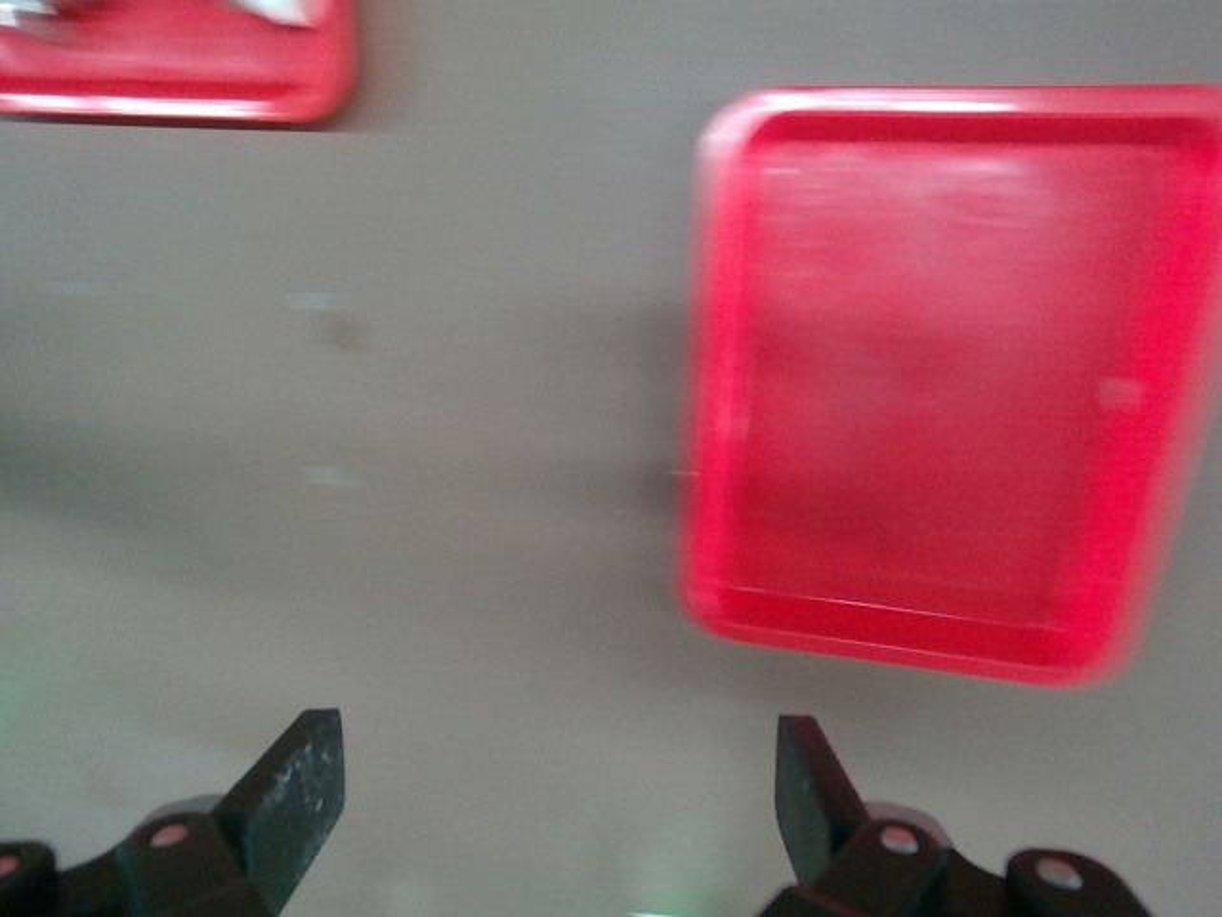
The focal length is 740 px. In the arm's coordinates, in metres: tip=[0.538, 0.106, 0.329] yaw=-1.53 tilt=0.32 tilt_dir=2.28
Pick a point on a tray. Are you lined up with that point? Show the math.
Tray: pixel (957, 310)
Where the gripper would land: (720, 407)
Offset right in the picture ≈ 0.132 m
Offset up in the picture ≈ 0.060 m
Picture right, in the arm's axes = (cos(yaw), sin(yaw)) = (cos(-1.53), sin(-1.53)) = (0.041, -0.999)
Picture up, in the arm's axes = (-sin(yaw), cos(yaw)) = (0.999, 0.041)
Move = offset right × picture right + offset up × picture up = 0.132 × (0.041, -0.999) + 0.060 × (0.999, 0.041) = (0.065, -0.129) m
New position = tip + move = (0.538, 0.106) + (0.065, -0.129) = (0.603, -0.023) m
Distance to move = √(0.065² + (-0.129)²) = 0.144 m
Lined up (within 0.02 m)? 0.144 ≥ 0.02, so no
